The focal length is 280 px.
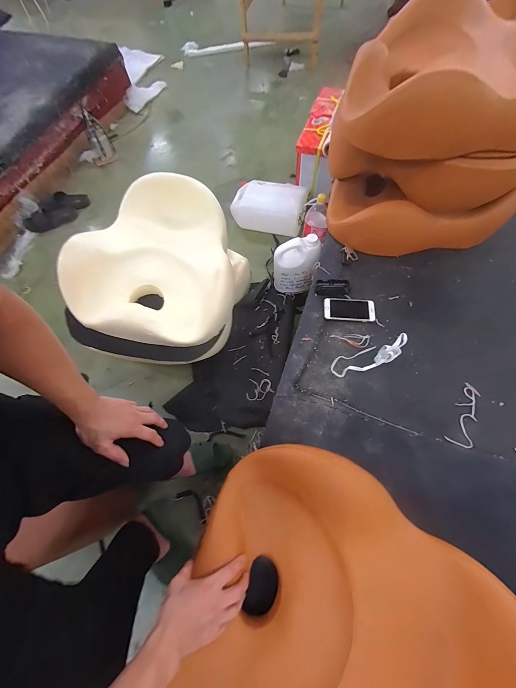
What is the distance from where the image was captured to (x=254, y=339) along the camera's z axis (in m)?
1.19

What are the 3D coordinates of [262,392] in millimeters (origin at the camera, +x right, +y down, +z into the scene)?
(18, 188, 1096)

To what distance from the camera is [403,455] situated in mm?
726

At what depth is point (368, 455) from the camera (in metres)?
0.73

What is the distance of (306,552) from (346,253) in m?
0.87

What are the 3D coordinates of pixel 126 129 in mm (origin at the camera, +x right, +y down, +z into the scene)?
(-981, -1608, 2104)

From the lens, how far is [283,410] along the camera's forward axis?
2.604ft

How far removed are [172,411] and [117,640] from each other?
2.070 ft

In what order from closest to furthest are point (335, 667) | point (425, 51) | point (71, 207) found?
point (335, 667), point (425, 51), point (71, 207)

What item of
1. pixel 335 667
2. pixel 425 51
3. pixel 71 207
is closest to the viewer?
pixel 335 667

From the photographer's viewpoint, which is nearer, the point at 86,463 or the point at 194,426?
the point at 86,463

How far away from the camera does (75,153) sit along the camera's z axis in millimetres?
1870

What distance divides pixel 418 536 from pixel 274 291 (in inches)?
39.31

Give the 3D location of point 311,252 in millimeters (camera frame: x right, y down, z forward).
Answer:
(208, -356, 1096)

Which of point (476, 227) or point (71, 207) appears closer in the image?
point (476, 227)

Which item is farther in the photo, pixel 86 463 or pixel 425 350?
pixel 425 350

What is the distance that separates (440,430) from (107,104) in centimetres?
291.7

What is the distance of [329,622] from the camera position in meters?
0.50

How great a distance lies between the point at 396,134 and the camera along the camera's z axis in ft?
2.26

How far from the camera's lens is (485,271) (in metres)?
0.91

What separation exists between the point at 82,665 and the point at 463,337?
135.0 cm

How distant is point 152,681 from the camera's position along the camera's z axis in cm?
36.6

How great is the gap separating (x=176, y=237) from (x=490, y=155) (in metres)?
0.96
